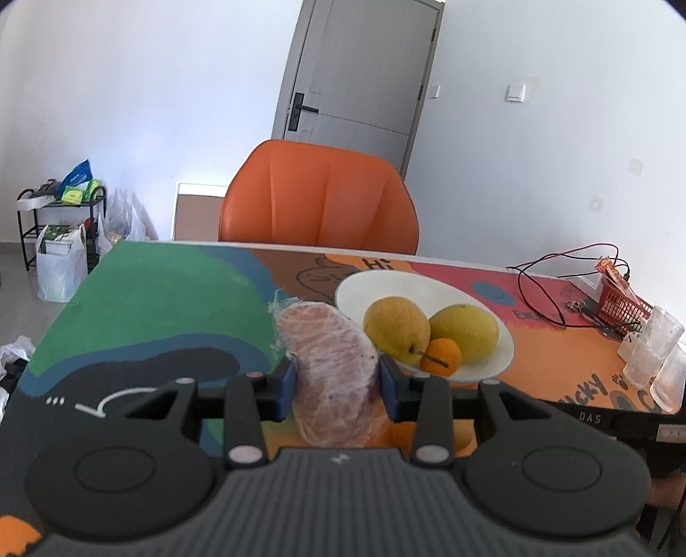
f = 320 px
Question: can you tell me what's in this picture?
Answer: a black gripper is at a colorful table with a plastic-wrapped item between its fingers, a white dish of fruit behind it, and an orange chair and a grey door further back.

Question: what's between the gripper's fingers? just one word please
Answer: package

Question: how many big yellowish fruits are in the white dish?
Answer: there are two big yellowish fruits in the dish.

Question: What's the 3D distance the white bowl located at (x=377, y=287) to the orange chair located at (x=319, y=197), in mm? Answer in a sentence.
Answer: That's roughly 453 mm.

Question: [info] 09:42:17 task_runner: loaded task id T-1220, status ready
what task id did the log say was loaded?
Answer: the loaded task id was T-1220.

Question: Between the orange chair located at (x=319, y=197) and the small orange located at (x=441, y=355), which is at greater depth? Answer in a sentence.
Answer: That's the orange chair.

